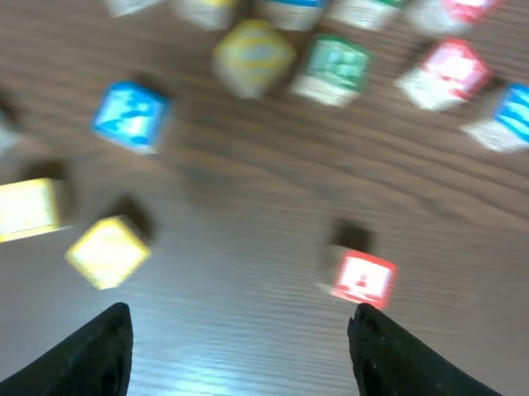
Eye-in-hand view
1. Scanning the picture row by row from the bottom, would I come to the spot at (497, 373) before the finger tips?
Yes.
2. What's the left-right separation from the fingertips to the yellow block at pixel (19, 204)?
Left by 0.119 metres.
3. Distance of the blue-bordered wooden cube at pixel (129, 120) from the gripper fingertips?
0.144 metres.
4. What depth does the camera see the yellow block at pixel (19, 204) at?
0.193 metres.
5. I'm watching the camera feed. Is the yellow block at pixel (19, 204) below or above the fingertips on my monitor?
Above.
